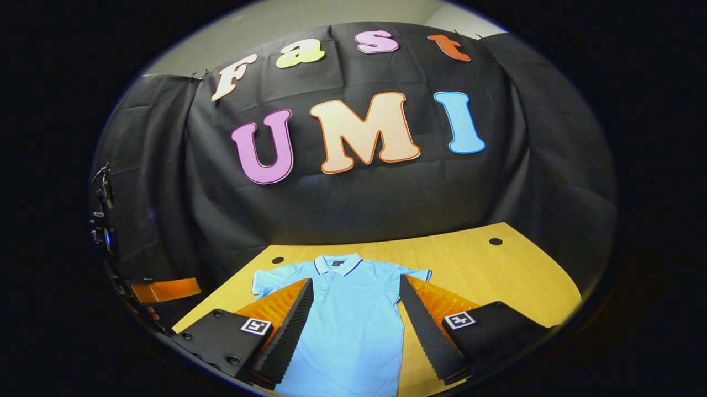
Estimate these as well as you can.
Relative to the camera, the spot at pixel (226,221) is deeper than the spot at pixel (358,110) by 0.102 m.
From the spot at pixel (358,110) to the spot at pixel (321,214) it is 0.461 m.
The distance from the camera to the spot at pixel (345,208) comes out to 0.651 m.
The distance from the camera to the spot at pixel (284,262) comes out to 0.595 m.
